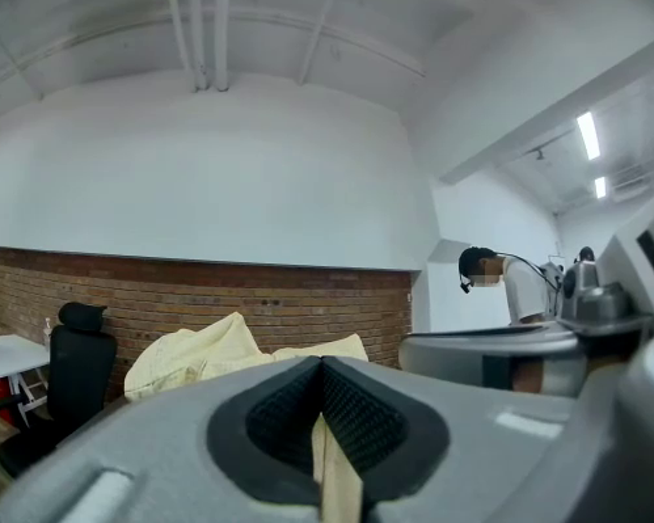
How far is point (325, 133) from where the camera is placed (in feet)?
4.592

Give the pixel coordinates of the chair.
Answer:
(81,357)

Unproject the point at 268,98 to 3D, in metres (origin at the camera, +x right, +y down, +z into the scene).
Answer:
(-0.467, -1.303, 1.287)

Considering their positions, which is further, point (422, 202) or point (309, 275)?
point (422, 202)

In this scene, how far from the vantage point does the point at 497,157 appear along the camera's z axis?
1104mm

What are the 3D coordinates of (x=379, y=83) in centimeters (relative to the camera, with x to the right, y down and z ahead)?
(50.0, -168.9, 147.0)

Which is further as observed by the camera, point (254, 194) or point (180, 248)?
point (254, 194)

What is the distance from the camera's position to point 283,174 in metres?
1.224

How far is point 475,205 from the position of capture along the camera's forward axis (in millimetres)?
1894

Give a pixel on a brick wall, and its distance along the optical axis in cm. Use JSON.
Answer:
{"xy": [299, 304], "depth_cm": 125.9}

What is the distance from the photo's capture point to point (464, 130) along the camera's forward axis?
3.773 ft

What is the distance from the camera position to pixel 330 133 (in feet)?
4.647

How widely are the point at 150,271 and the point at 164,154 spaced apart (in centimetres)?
76.6

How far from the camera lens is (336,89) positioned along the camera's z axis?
1.550 meters

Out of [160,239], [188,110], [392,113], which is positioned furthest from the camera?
[392,113]

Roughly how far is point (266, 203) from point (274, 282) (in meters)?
0.494

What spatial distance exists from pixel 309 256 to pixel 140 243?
1006mm

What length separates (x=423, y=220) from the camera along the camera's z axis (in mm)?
1447

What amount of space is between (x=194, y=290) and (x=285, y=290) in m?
0.560
